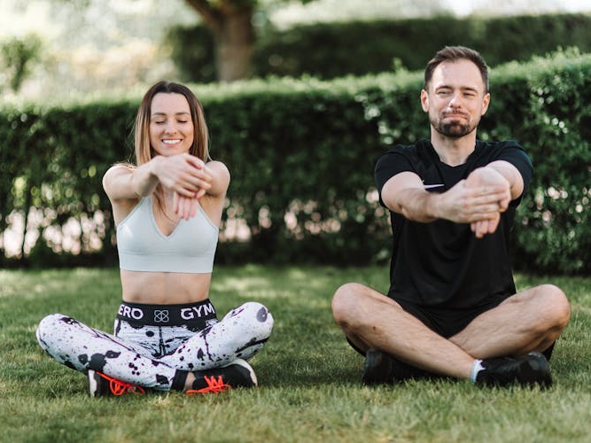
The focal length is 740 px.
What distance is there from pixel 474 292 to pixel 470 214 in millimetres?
699

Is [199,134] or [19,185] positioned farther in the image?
[19,185]

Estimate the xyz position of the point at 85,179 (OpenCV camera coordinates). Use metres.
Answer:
(-2.31, -0.46, 8.17)

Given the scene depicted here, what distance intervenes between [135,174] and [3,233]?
17.0 ft

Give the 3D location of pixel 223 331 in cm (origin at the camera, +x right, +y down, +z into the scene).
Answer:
(-35, 53, 359)

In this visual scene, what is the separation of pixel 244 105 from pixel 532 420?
560 centimetres

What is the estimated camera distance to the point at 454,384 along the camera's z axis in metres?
3.49

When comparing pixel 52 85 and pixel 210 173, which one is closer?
pixel 210 173

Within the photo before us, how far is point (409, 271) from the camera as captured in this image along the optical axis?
3.89 metres

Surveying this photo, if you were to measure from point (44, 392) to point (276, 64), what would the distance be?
13422mm

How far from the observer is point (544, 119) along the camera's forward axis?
634cm

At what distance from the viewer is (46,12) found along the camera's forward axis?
15938mm

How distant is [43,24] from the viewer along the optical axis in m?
14.0

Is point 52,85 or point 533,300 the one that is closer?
point 533,300

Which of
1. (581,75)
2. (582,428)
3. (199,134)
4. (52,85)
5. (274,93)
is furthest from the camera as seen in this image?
(52,85)

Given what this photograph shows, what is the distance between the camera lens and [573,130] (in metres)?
6.21

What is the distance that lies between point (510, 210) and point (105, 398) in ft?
7.31

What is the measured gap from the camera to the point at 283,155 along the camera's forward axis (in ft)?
26.6

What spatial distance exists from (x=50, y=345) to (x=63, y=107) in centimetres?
497

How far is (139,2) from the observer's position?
1654cm

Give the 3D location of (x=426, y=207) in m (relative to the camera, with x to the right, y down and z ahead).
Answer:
(0.60, -0.06, 3.38)

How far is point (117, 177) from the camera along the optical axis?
385cm

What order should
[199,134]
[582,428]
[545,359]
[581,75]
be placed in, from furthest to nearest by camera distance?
[581,75] → [199,134] → [545,359] → [582,428]
